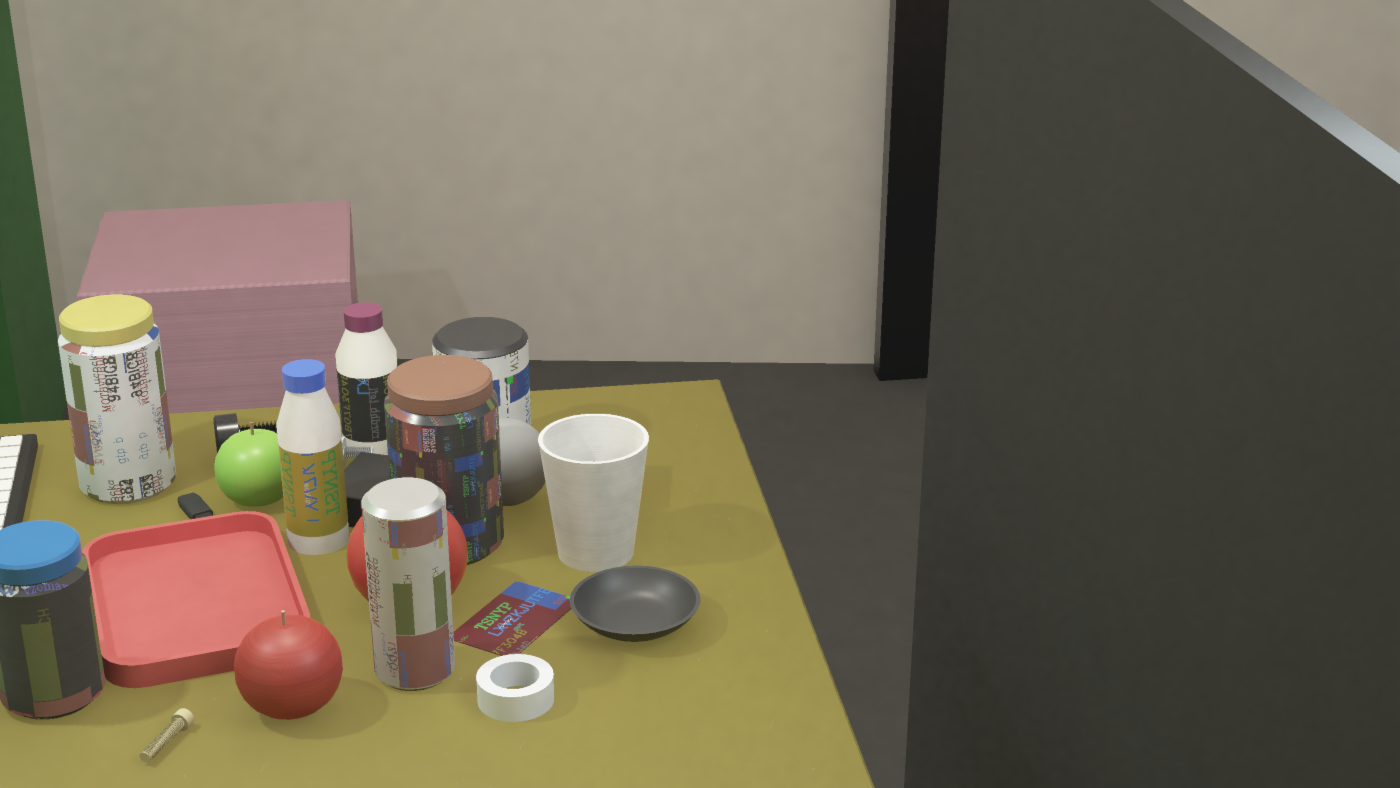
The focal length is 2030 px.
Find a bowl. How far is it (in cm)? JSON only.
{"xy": [635, 602], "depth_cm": 142.0}
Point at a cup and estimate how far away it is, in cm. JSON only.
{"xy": [594, 489], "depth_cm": 142.5}
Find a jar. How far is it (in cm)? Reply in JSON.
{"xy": [47, 622], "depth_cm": 126.2}
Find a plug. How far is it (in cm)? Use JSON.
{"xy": [194, 506], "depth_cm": 153.4}
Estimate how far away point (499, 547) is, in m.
1.496
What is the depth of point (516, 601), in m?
1.426
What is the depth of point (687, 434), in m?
1.664
